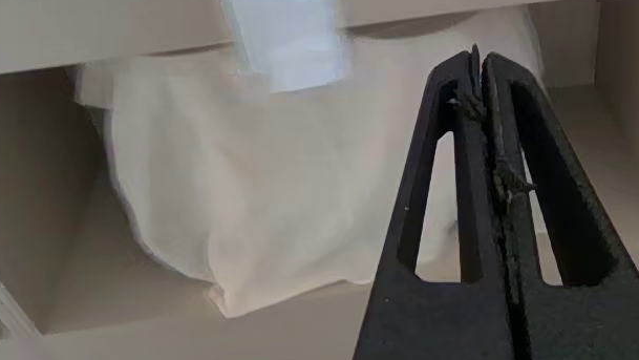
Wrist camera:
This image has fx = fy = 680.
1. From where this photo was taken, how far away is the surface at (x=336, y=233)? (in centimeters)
85.0
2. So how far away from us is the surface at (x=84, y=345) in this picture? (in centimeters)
93.2
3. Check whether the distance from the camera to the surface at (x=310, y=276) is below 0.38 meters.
No
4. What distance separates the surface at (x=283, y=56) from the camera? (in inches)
12.6
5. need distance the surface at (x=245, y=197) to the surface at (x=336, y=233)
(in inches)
4.7
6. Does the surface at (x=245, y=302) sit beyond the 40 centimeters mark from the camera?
Yes
